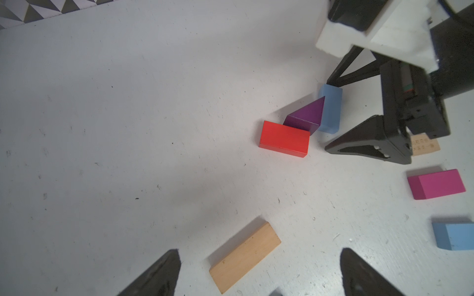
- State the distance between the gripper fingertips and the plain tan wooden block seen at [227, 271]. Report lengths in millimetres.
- Approximately 94 mm.
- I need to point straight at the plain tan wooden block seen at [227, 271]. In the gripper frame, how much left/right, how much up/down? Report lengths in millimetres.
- Left: 19 mm; down: 85 mm.
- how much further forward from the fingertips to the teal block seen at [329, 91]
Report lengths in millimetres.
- Approximately 169 mm.
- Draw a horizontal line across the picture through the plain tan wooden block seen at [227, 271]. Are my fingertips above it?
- Yes.
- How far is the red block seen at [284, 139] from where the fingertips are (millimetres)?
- Approximately 133 mm.
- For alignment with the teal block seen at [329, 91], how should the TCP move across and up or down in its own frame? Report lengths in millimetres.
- Right: 110 mm; up: 59 mm.
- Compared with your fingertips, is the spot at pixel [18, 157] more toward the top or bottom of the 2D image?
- Top.
